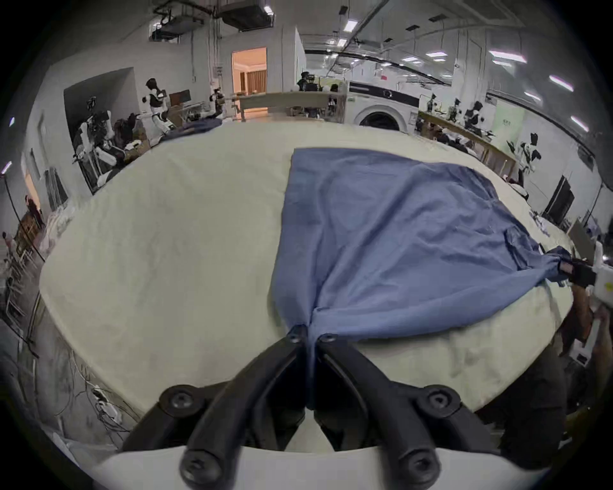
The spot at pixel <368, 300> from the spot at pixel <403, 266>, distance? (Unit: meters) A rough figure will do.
~0.06 meters
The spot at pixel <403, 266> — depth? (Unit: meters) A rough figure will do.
~0.18 meters
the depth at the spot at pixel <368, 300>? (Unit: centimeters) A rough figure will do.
~15 centimeters
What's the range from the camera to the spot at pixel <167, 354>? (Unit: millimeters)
~114 millimeters
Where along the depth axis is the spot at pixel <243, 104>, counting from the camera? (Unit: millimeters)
~1148 millimeters
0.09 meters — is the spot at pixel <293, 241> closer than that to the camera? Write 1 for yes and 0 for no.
0
